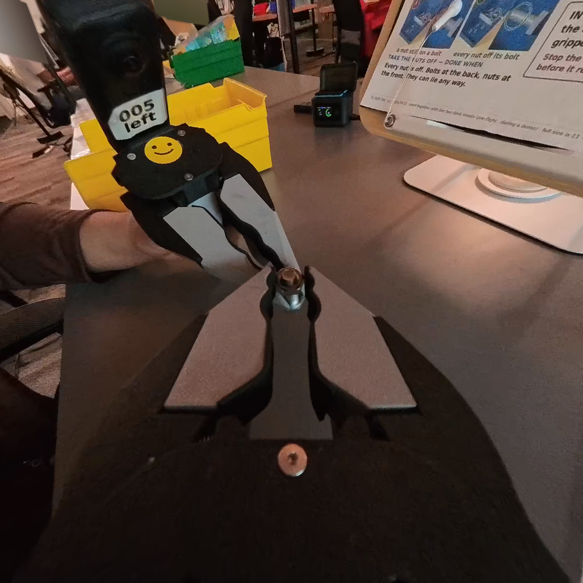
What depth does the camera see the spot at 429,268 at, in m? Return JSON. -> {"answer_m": 0.243}
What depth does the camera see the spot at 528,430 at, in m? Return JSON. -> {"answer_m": 0.152}
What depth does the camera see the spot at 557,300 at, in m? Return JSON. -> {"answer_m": 0.201}
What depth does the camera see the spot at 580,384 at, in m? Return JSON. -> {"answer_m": 0.163}
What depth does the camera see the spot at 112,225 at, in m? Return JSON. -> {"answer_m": 0.268}
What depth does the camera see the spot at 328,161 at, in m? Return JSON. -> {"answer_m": 0.417}
